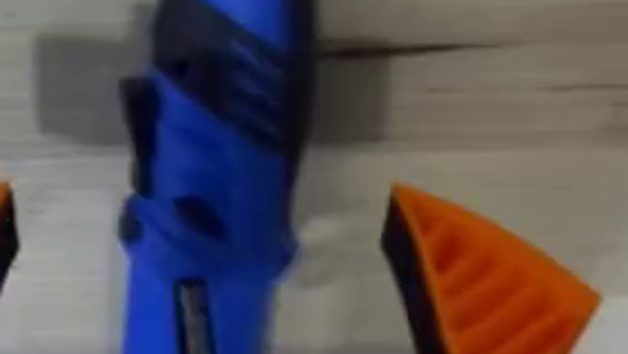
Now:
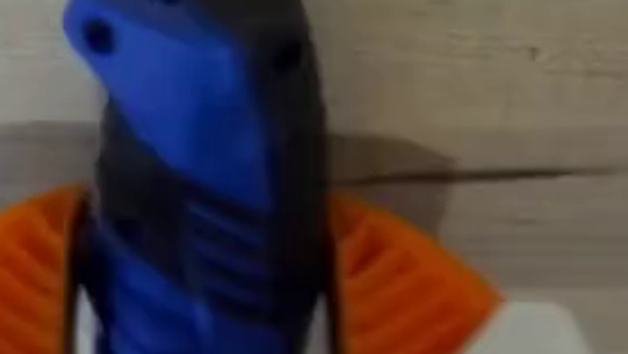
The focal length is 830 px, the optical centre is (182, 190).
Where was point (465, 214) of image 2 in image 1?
[390, 84]
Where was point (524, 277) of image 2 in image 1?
[436, 140]
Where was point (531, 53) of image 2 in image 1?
out of view
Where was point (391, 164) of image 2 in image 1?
[328, 42]
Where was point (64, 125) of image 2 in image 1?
[83, 14]
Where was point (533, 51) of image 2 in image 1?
out of view
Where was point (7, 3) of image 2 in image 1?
out of view
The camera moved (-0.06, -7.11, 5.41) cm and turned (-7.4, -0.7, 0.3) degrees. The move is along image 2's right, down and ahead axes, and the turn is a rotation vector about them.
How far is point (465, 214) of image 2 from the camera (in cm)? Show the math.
In image 1: (390, 84)
Lens distortion: small
Without the rotation = (390, 84) rotated by (7.4, 0.7, -0.3) degrees = (405, -29)
Parallax in y = -29 − 214 = -243 px
Pixels from centre = -29 − 190 = -219 px
Depth = (focal length × move down − pixels from centre × move ahead) / parallax = (830 × (-7.11) − (-219) × 5.41) / (-243) = (-5901.3 − (-1184.79)) / (-243) = -4716.51 / (-243) = 19.4 cm
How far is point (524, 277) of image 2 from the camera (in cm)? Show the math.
In image 1: (436, 140)
Lens distortion: small
Without the rotation = (436, 140) rotated by (7.4, 0.7, -0.3) degrees = (451, 29)
Parallax in y = 29 − 277 = -248 px
Pixels from centre = 29 − 190 = -161 px
Depth = (focal length × move down − pixels from centre × move ahead) / parallax = (830 × (-7.11) − (-161) × 5.41) / (-248) = (-5901.3 − (-871.01)) / (-248) = -5030.29 / (-248) = 20.3 cm
